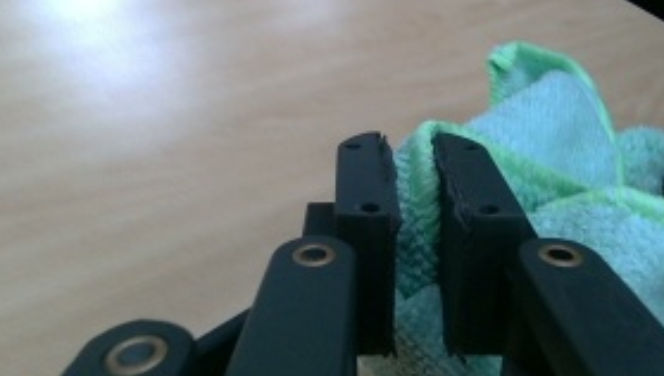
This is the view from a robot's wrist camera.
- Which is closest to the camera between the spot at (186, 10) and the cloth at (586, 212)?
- The cloth at (586, 212).
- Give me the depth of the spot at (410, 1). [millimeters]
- 418 mm.
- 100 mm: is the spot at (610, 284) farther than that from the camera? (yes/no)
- No.
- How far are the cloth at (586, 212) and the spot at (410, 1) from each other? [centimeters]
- 34.1 cm.
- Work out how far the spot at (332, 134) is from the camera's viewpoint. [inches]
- 11.5 in.
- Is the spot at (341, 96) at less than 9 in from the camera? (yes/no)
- No.
